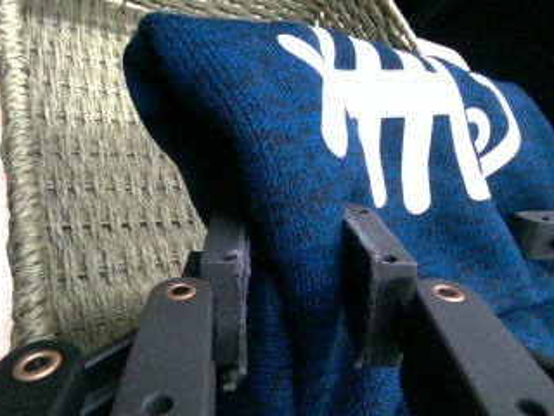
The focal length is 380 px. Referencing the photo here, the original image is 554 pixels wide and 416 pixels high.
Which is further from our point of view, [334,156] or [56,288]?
[56,288]

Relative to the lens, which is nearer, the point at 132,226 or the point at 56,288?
the point at 56,288

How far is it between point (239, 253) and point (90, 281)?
0.153 meters

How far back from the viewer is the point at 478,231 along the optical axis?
0.158m

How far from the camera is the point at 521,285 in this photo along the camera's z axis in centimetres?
17.2

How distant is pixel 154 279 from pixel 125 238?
0.099ft

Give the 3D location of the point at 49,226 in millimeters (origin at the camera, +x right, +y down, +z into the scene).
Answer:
(-124, 10, 198)

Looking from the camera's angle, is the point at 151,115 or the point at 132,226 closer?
the point at 151,115

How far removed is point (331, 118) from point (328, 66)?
0.092 feet

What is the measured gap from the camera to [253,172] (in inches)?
3.22

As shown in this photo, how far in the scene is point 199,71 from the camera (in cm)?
8.0

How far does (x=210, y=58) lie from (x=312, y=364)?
7.3 cm

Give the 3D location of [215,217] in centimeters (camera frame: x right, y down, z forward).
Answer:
(-1.6, 0.2, 9.6)

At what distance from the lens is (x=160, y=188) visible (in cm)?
24.5

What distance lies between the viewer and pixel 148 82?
92 mm

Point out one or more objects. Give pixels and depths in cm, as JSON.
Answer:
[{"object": "basket wall", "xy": [64, 174], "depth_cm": 21.4}]

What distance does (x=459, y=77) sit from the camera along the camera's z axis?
0.171 m

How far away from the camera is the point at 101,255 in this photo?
207 mm
